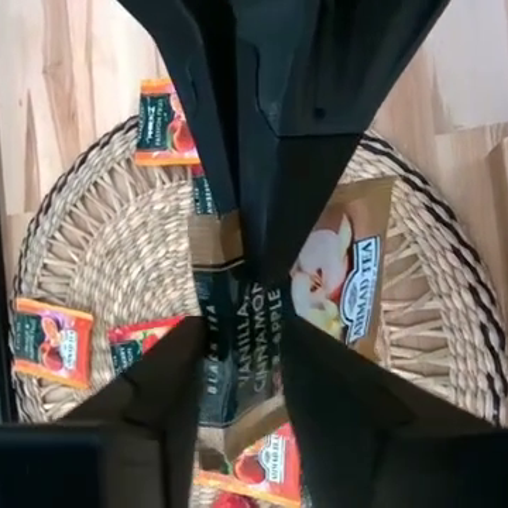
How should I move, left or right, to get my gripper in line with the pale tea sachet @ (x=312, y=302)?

right

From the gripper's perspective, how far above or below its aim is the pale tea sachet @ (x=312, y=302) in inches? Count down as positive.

-0.1

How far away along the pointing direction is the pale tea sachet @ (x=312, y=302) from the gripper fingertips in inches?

0.5

